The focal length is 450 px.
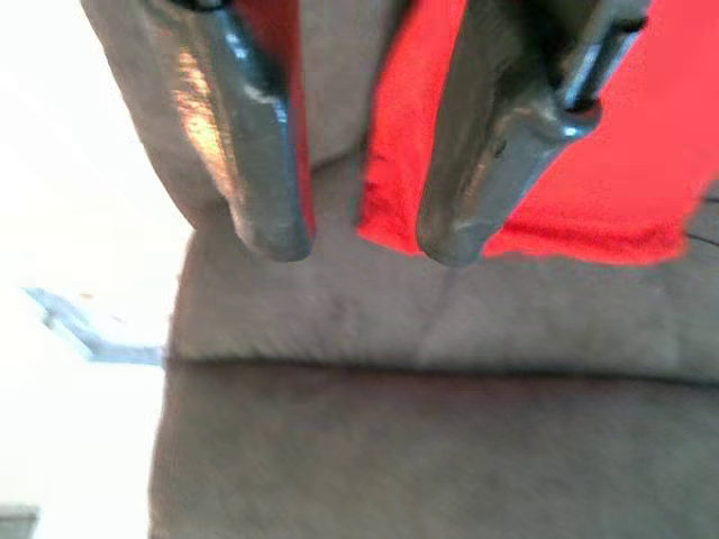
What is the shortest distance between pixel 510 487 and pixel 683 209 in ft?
1.175

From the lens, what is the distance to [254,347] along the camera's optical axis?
19.00 inches

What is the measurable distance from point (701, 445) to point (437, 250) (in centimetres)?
55.8

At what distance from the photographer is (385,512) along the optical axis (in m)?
0.425

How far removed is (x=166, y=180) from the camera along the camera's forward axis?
51.9 centimetres

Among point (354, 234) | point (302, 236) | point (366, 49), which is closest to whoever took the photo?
point (302, 236)

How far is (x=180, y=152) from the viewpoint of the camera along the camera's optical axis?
18.19 inches

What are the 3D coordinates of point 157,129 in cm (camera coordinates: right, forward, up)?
(-20.5, 44.1, 13.8)

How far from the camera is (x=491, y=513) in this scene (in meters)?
0.432

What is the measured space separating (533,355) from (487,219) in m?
0.474

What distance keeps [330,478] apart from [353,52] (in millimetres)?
401

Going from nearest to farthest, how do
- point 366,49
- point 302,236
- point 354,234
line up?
point 302,236 → point 366,49 → point 354,234

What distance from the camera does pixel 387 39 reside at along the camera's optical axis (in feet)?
1.339

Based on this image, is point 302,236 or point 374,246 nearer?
point 302,236

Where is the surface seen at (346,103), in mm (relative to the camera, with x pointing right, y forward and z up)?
(-16, 443, 164)

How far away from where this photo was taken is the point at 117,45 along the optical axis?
1.192 feet

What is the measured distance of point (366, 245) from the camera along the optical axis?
1.581ft

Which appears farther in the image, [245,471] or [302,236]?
[245,471]

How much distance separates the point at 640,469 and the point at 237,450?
0.416 m

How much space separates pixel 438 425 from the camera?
453 mm

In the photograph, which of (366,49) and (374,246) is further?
(374,246)

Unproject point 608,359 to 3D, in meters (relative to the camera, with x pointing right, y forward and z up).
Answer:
(0.288, 0.515, -0.108)
